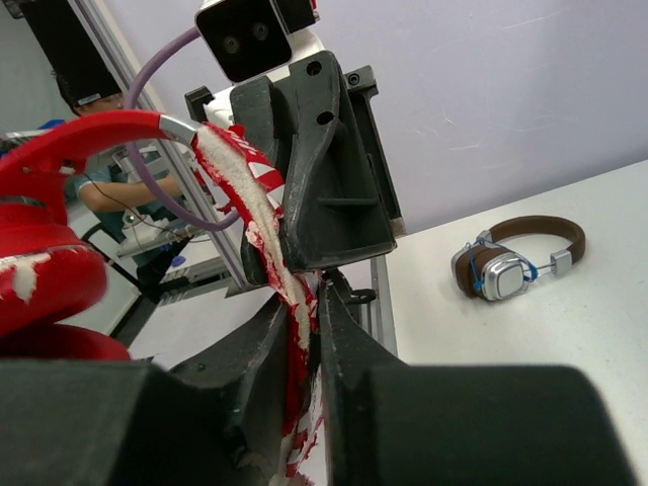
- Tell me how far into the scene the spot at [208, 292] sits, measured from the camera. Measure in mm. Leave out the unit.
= 1043
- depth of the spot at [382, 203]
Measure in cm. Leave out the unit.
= 19.2
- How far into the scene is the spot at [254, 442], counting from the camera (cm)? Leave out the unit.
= 6.5
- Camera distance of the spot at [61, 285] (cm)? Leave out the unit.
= 15.4
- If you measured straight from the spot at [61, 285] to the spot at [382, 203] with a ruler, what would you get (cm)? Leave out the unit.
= 14.1
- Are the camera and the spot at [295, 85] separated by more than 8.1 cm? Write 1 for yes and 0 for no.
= 1
